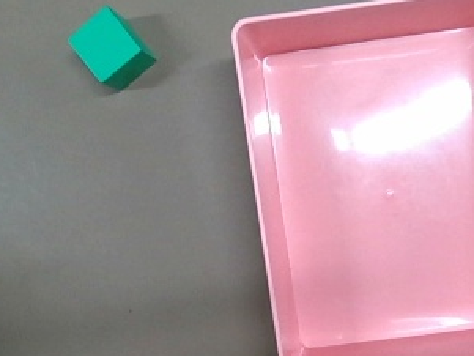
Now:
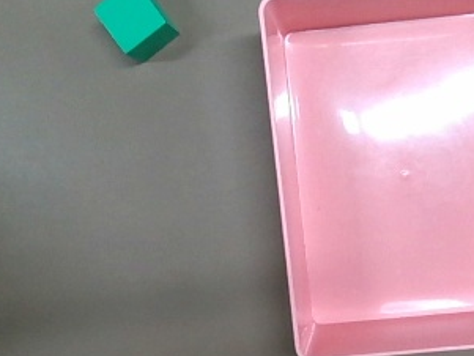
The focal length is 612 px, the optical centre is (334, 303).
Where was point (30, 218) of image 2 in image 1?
[13, 249]
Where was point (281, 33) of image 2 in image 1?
[257, 57]
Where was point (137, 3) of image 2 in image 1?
[112, 32]
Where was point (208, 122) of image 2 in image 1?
[188, 147]
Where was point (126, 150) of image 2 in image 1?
[107, 178]
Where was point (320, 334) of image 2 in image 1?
out of view
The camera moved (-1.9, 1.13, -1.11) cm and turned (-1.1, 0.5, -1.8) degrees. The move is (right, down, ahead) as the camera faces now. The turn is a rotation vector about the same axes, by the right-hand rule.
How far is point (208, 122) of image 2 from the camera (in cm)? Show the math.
Match in image 1: (188, 147)
Lens distortion: small
Corrected for the turn = (188, 147) rotated by (1.1, -0.5, 1.8) degrees = (187, 129)
Shift in x = 187 − 208 = -21 px
Pixels from centre = 187 − 334 = -147 px
Depth = (focal length × move right − pixels from centre × move ahead) / shift = (612 × (-1.9) − (-147) × (-1.11)) / (-21) = (-1162.8 − 163.17) / (-21) = -1325.97 / (-21) = 63.1 cm
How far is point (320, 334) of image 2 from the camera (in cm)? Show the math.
Match in image 1: out of view, so can't triangulate
Depth by eye ≈ 63.5 cm
